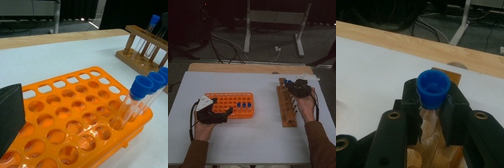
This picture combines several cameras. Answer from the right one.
Width of the blue cap @ <433, 87> please.
Answer: 1.8 centimeters, roughly.
